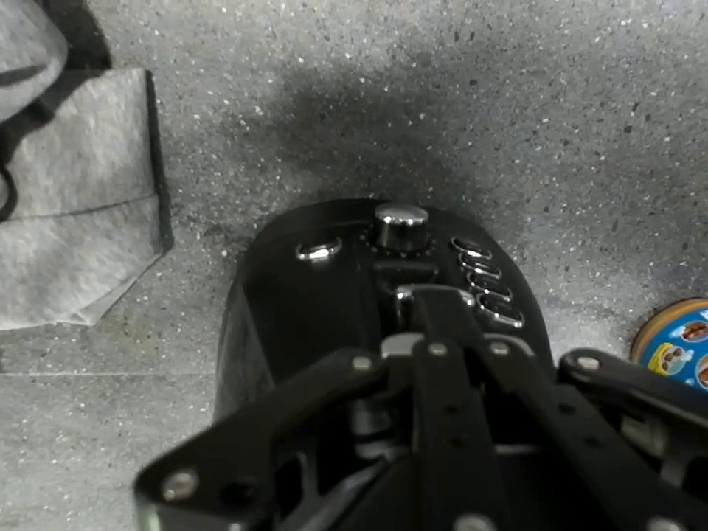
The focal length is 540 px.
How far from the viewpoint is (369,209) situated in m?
0.279

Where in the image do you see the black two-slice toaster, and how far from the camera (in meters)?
[302, 302], 0.212 meters

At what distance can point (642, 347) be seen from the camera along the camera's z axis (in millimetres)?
354

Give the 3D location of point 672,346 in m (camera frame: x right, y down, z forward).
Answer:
(0.192, 0.049, 0.334)

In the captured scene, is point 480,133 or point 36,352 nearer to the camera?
point 480,133

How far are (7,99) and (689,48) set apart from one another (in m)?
0.317

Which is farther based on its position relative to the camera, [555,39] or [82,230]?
[555,39]

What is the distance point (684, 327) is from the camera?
0.335m

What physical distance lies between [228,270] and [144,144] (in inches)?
3.59

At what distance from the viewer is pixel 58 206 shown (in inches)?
9.69

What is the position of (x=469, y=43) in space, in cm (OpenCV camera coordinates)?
(5.7, -11.0, 27.1)

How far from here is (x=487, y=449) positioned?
8.8 centimetres

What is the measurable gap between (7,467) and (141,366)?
140 millimetres

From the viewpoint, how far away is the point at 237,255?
31.7 centimetres

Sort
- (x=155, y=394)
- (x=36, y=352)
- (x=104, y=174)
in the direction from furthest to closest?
1. (x=155, y=394)
2. (x=36, y=352)
3. (x=104, y=174)

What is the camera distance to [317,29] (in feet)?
0.860

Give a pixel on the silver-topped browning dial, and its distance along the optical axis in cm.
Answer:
[402, 224], 22.9 cm

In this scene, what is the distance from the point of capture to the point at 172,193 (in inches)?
11.62

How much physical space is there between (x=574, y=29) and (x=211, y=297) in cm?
24.6
